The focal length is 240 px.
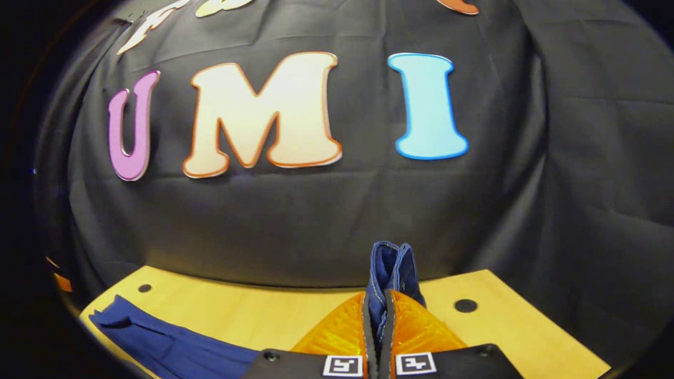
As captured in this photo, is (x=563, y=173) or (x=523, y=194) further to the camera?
(x=523, y=194)

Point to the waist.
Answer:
[391,271]

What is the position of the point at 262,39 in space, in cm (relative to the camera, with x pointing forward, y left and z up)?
(55.9, 26.8, 53.3)

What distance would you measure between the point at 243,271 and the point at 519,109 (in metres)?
1.034

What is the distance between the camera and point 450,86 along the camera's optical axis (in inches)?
20.08

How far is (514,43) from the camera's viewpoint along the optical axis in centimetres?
43.7

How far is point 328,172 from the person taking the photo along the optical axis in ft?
1.909

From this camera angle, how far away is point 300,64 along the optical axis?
53.9cm

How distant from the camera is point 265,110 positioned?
1.883 ft

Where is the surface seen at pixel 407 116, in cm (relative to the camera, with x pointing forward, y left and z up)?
(53.7, -17.4, 21.4)

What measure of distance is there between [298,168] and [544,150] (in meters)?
0.767

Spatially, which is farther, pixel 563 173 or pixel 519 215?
pixel 519 215

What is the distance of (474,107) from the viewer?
514 millimetres

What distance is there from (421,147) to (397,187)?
134 millimetres

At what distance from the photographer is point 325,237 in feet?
2.018

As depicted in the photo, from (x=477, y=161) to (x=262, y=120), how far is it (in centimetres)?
60.8

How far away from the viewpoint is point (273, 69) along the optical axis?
1.837 feet
